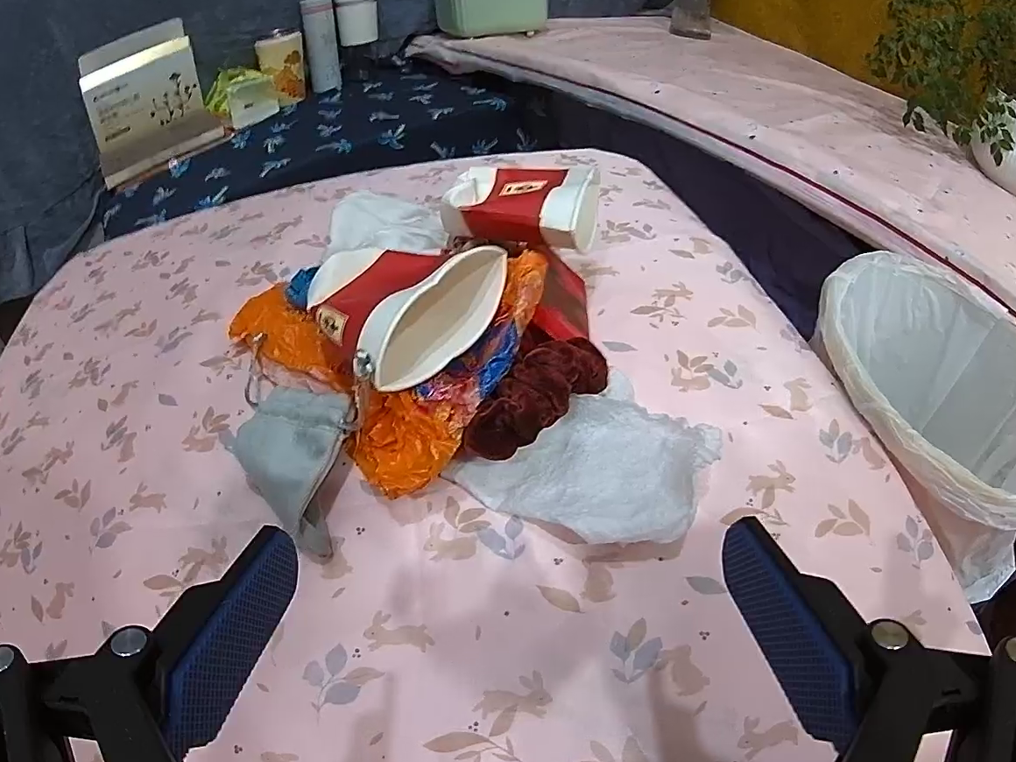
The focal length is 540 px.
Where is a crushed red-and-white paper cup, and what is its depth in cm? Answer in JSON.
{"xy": [417, 318], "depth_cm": 23.2}
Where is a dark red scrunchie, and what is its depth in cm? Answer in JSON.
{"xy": [535, 392], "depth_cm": 23.6}
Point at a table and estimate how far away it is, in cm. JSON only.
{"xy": [469, 747], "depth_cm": 17.0}
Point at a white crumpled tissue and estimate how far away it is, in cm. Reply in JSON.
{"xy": [592, 476], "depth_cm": 23.7}
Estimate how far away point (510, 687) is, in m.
0.188
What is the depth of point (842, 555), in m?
0.217
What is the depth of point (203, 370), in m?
0.318
